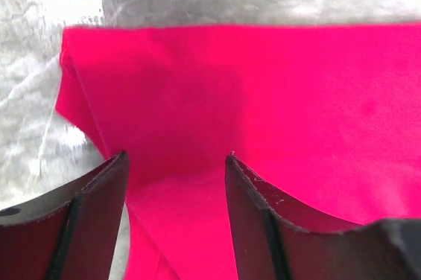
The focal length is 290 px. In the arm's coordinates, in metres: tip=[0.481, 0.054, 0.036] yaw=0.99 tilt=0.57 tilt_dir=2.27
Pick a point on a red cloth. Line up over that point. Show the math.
Red cloth: at (174, 228)
Going straight down, the gripper lands at: (172, 150)
Gap right in the image ≈ 0.001 m
Gap up in the image ≈ -0.054 m
Image right, in the arm's axes = (cos(yaw), sin(yaw)) = (cos(0.99), sin(0.99)) = (0.549, 0.836)
Image up, in the arm's axes = (-sin(yaw), cos(yaw)) = (-0.836, 0.549)
Move = gap right × image right + gap up × image up = 0.001 × (0.549, 0.836) + (-0.054) × (-0.836, 0.549) = (0.046, -0.029) m
Goal = tip + move = (0.481, 0.054) + (0.046, -0.029) = (0.527, 0.025) m
Length of the move = √(0.046² + (-0.029)²) = 0.054 m
Already lined up (within 0.02 m)? 0.054 ≥ 0.02, so no
